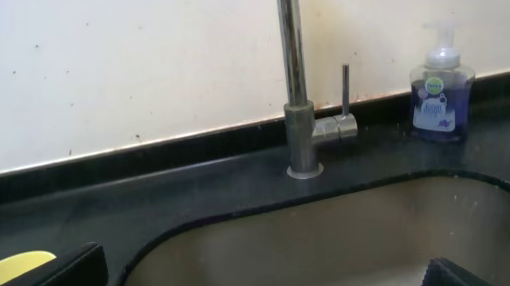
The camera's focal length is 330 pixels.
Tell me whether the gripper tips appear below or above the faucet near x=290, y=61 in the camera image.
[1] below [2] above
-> 1
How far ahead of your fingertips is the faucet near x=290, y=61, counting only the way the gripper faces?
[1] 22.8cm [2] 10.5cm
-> 1
